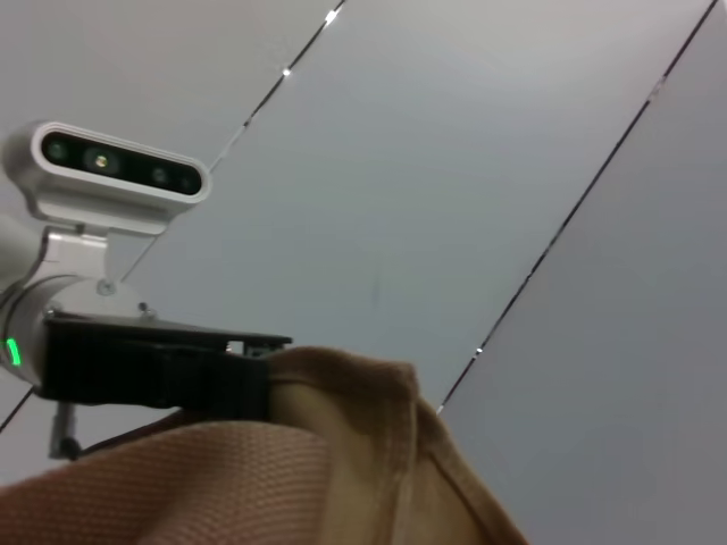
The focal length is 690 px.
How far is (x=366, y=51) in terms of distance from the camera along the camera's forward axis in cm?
79.0

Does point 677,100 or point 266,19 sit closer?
point 266,19

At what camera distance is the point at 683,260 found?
730 millimetres

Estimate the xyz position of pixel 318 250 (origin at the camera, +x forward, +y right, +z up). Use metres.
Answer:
(0.785, -0.060, 0.027)

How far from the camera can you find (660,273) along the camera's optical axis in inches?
29.17

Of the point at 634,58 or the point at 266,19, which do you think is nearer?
the point at 266,19

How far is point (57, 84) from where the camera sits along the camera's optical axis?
67.5 centimetres

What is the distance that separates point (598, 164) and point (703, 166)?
148 millimetres

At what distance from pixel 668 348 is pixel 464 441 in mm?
248

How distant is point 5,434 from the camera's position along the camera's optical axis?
68.9 cm

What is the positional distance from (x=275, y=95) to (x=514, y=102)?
30.4 cm

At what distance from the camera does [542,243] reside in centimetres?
89.4

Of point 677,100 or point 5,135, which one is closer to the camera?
point 5,135

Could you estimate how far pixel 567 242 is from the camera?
880 millimetres

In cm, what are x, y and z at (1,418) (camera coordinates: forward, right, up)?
(68.9, -36.6, -14.3)

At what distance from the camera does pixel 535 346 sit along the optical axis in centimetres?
80.5

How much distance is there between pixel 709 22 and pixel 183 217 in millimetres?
751

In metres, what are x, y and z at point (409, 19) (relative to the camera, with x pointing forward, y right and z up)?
(0.807, 0.045, 0.297)

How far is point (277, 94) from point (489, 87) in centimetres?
26.7

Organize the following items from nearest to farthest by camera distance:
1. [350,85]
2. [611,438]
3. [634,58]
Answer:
[611,438] < [350,85] < [634,58]

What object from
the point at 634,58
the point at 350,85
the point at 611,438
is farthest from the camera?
the point at 634,58

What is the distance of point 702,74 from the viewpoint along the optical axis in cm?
89.7

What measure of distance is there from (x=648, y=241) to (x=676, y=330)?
5.40 inches
